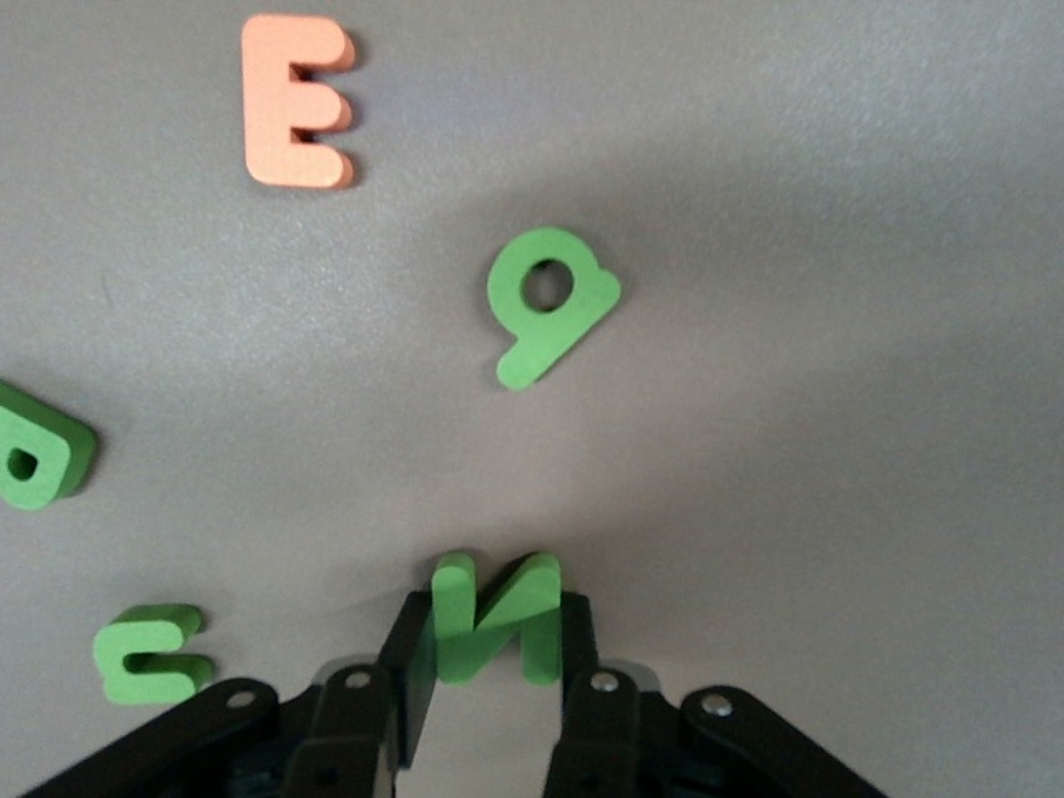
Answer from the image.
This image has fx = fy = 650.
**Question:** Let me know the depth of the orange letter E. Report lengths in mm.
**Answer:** 128 millimetres

